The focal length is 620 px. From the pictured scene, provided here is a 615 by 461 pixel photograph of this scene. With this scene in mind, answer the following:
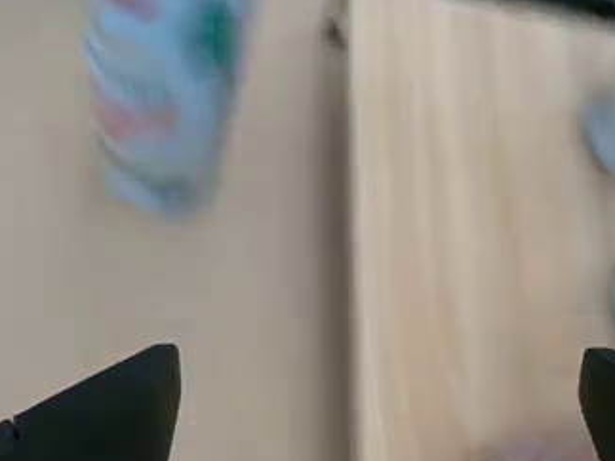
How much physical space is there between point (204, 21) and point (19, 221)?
0.475ft

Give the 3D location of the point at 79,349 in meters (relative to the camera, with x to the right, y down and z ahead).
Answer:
(-0.097, 0.051, 0.263)

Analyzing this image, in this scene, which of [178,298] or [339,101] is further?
[339,101]

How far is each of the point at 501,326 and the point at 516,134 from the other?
0.104m

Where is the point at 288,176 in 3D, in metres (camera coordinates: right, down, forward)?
(-0.010, -0.028, 0.325)

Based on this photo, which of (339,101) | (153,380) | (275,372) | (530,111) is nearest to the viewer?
(153,380)

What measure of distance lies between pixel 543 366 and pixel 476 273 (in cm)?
4.9

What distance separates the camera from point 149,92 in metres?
0.218

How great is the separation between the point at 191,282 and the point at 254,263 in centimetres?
3.1

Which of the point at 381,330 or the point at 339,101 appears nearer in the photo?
the point at 381,330

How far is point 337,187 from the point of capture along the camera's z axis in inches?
12.95

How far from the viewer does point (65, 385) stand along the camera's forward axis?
0.839 feet

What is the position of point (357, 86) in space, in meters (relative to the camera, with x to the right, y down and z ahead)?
(0.024, -0.069, 0.301)

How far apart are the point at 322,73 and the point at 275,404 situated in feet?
0.626

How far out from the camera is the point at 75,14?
1.105 ft

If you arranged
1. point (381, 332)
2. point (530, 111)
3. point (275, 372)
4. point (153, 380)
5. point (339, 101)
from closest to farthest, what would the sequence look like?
point (153, 380)
point (381, 332)
point (275, 372)
point (530, 111)
point (339, 101)

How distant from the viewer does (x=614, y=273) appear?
0.955 feet

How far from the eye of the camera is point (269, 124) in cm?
33.6

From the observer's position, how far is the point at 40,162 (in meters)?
0.296

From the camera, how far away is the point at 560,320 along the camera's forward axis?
0.272 meters

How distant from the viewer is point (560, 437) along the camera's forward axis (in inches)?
9.79

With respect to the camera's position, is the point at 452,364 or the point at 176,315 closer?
the point at 452,364

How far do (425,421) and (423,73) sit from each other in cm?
17.1
